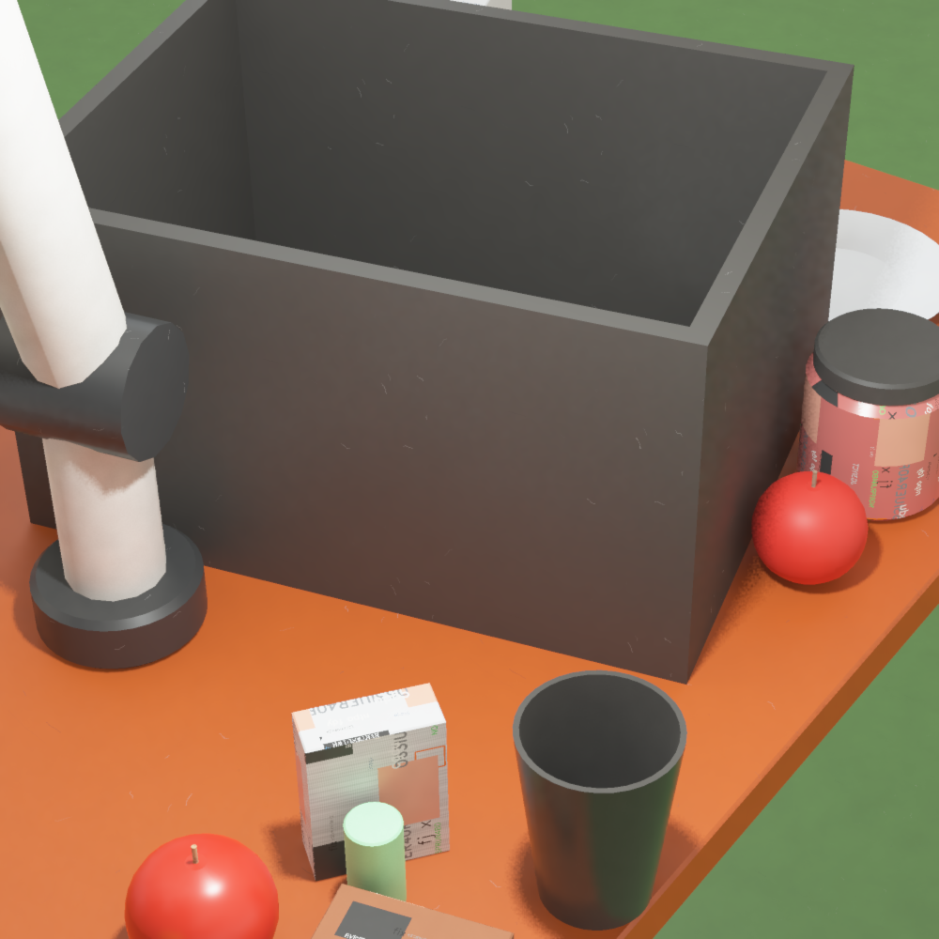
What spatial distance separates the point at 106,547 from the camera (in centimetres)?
118.7

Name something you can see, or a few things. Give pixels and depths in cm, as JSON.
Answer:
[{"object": "box", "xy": [372, 767], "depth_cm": 106.0}, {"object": "cup", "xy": [596, 827], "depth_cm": 101.3}]

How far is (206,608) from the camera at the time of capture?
1.246m

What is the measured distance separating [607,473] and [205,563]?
0.888 ft

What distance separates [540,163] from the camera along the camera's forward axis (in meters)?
1.391

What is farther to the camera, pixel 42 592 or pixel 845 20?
pixel 845 20

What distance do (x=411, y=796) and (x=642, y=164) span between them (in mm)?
464

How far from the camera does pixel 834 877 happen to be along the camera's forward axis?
220.8 centimetres

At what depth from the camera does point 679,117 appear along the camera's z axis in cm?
133.6

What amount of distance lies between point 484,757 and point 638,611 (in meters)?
0.112

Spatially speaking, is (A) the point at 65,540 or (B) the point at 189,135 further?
(B) the point at 189,135

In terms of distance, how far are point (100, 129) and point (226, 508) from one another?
8.95 inches

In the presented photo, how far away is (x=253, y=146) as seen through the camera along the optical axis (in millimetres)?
1464

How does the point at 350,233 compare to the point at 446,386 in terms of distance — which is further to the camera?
the point at 350,233

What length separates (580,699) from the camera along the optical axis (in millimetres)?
1063

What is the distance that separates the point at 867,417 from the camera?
1.259m

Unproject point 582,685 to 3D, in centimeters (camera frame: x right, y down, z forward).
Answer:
(5.3, 10.1, 105.9)

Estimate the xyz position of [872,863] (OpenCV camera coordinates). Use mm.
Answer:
(398, 389, 2222)
